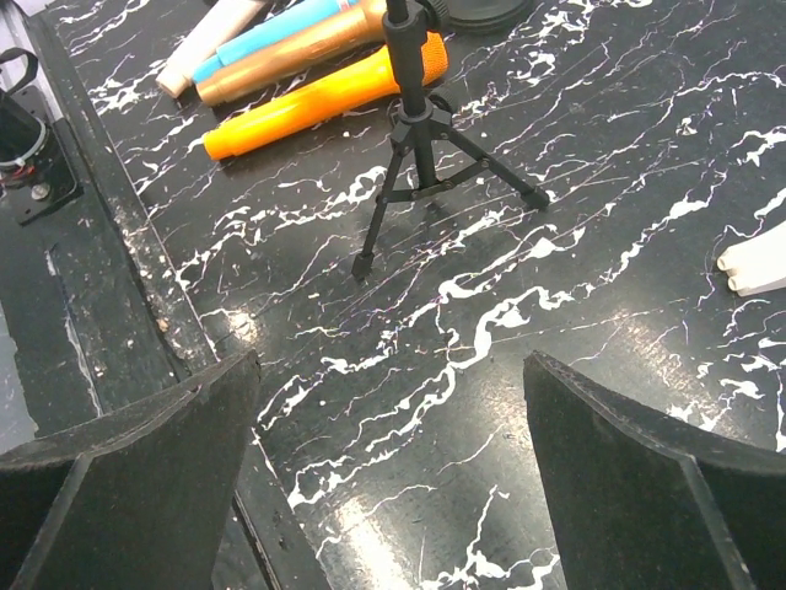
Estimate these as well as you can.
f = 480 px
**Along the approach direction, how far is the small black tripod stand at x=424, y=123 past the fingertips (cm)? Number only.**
20.6

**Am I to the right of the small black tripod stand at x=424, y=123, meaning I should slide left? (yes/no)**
No.

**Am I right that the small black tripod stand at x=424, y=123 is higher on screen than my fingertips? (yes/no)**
Yes.

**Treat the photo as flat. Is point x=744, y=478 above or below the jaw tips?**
Below.

